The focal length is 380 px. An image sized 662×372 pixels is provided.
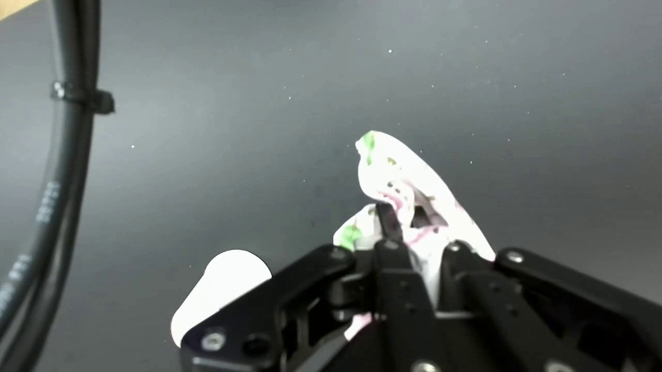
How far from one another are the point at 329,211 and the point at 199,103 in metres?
0.196

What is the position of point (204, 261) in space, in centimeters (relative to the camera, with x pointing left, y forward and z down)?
(15.9, 46.9, 9.1)

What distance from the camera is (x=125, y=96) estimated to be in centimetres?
44.6

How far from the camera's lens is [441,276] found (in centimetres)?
12.2

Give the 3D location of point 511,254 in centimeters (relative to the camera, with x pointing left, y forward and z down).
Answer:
(-5.7, 12.1, 2.1)

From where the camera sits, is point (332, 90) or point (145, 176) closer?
point (332, 90)

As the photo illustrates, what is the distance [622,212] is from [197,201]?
1.583 feet

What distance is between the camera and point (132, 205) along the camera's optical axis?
466mm

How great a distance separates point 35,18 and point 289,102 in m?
0.313

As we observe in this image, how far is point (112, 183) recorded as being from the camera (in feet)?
1.523

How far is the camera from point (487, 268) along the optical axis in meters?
0.116

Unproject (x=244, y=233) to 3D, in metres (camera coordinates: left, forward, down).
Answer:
(0.107, 0.458, 0.056)

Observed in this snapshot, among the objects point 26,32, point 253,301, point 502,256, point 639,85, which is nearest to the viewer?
point 253,301

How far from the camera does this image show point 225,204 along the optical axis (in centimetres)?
45.5

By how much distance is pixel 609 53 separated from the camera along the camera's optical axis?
39.1 cm

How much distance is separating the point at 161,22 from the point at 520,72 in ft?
1.304

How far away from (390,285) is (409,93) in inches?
13.71

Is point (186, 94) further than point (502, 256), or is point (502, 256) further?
point (186, 94)

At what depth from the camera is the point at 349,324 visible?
125mm

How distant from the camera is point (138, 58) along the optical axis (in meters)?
0.437

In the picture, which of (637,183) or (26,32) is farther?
(26,32)

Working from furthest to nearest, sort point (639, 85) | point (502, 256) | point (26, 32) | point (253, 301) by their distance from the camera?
point (26, 32) → point (639, 85) → point (502, 256) → point (253, 301)

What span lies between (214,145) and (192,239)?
0.121 metres
